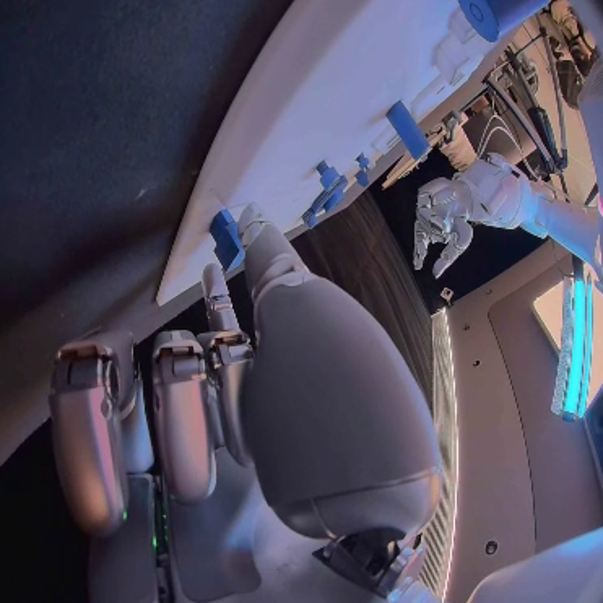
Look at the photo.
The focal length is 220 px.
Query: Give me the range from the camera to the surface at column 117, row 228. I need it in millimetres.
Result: The surface at column 117, row 228 has a depth from the camera of 73 mm.
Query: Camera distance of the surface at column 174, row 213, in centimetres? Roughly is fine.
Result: The z-distance from the camera to the surface at column 174, row 213 is 10 cm.
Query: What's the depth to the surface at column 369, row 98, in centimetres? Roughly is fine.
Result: Relative to the camera, the surface at column 369, row 98 sits at a depth of 10 cm.
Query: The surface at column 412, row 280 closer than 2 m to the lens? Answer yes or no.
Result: no
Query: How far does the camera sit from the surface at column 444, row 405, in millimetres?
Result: The camera sees the surface at column 444, row 405 at a depth of 1628 mm.
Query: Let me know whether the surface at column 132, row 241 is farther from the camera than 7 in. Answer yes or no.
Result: no
